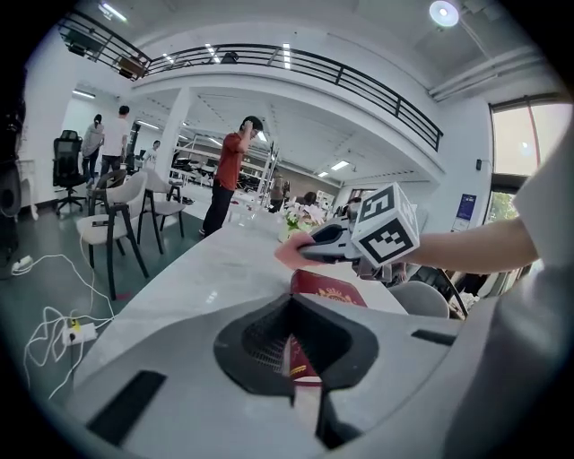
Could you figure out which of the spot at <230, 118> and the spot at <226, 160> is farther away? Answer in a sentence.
Comparing the spot at <230, 118> with the spot at <226, 160>, the object at greater depth is the spot at <230, 118>.
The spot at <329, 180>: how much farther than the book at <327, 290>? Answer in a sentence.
The difference in camera distance, the spot at <329, 180> minus the book at <327, 290>, is 437 centimetres.
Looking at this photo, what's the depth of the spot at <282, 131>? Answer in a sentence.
As far as I can tell, the spot at <282, 131> is 338 centimetres from the camera.
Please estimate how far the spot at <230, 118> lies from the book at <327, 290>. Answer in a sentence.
The 3D distance between the spot at <230, 118> and the book at <327, 290> comes to 480 centimetres.
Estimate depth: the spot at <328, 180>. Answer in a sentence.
The spot at <328, 180> sits 465 centimetres from the camera.
